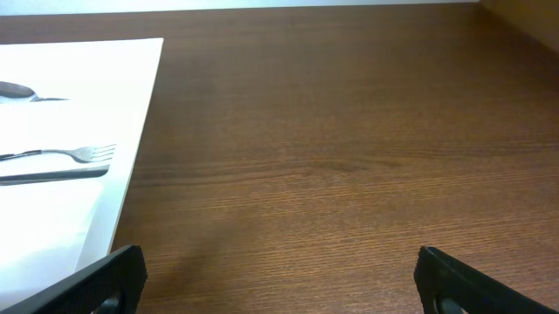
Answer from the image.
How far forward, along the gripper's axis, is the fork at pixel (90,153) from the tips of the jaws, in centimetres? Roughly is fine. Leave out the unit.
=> 19
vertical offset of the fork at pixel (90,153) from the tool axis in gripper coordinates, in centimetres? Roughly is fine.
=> 5 down
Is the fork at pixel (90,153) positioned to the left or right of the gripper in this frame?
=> left
